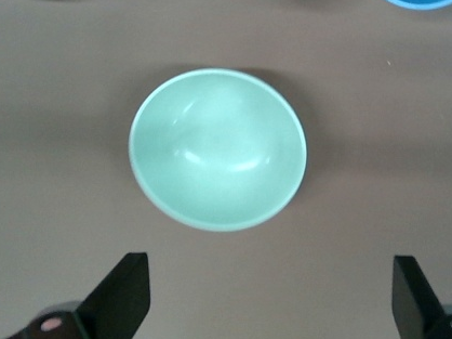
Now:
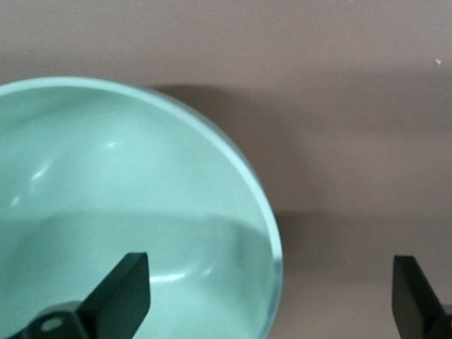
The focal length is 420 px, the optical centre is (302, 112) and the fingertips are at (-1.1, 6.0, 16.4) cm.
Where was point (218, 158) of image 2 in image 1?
[277, 104]
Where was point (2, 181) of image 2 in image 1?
[171, 113]
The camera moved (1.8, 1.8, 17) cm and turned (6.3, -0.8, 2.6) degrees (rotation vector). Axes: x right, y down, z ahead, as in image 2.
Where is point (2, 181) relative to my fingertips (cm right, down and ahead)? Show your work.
In image 1: (171, 113)
Lens distortion: small
With the camera's turn undone = (171, 113) rotated by (-6.3, 0.8, -2.6) degrees = (178, 165)
Shift in x = 178 − 2 = 176 px
Pixels from centre = 178 − 302 = -124 px
Depth = (focal length × move right − pixels from centre × move ahead) / shift = (420 × 1.8 − (-124) × 17) / 176 = (756 − (-2108)) / 176 = 2864 / 176 = 16.3 cm
Right of the camera ≈ -11.8 cm
Down from the camera ≈ 2.7 cm
From the fingertips = (right, down, depth) − fingertips = (-11.8, 2.7, 16.3) − (-1.1, 6.0, 16.4) = (-10.7, -3.3, -0.1) cm
Between the fingers? no
